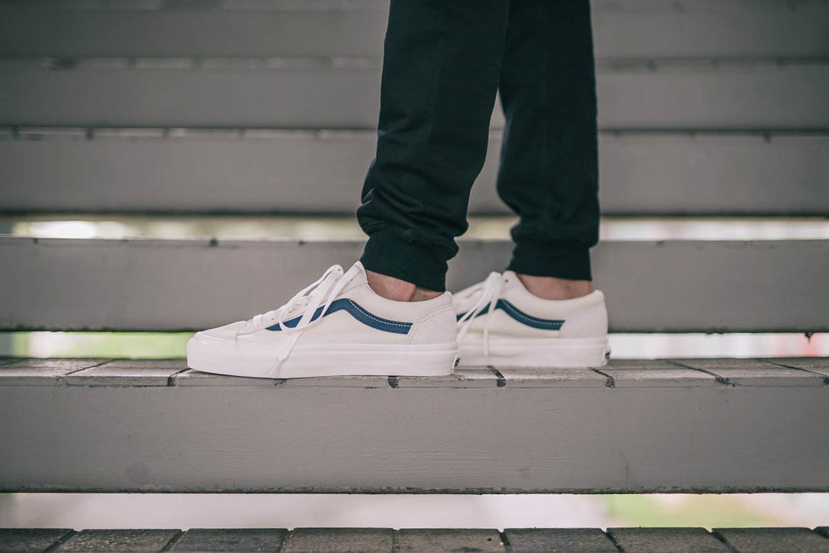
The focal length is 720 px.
Question: Roughly how long would you say the white rubber sole @ (x=319, y=358) is? Round it.
Answer: I make the white rubber sole @ (x=319, y=358) about 28cm.

Question: Roughly how long would you say the blue side stripe @ (x=356, y=314) is? Round it.
Answer: I make the blue side stripe @ (x=356, y=314) about 15cm.

Question: Give me the width of the blue side stripe @ (x=356, y=314), please. Round it.
Answer: Roughly 2cm.

Question: Distance between the pant cuff @ (x=551, y=260) and the blue side stripe @ (x=356, y=314) please
Round it.
Answer: The distance is about 26cm.

